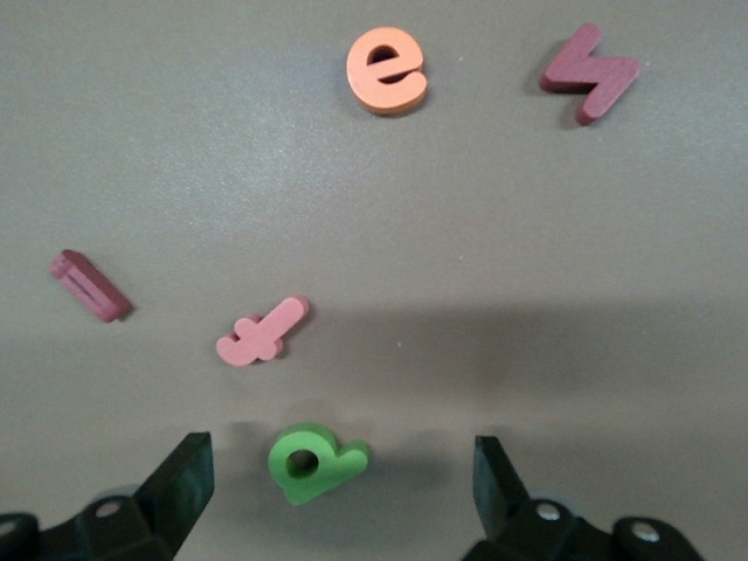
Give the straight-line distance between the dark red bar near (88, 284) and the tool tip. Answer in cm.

10.7 centimetres away.

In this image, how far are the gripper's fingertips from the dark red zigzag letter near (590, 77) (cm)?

About 15.0 centimetres.

